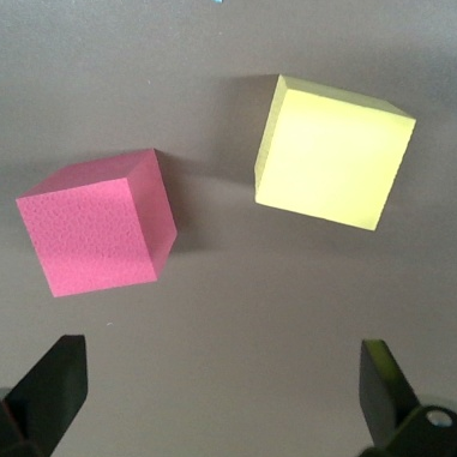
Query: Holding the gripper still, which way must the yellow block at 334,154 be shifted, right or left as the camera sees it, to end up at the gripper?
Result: left
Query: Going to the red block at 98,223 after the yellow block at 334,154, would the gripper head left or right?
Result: left
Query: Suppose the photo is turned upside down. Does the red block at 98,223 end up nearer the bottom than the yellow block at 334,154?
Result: no
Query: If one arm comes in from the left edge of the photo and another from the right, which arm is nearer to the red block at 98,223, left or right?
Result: left
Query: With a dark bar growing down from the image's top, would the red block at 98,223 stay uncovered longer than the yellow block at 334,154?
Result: yes
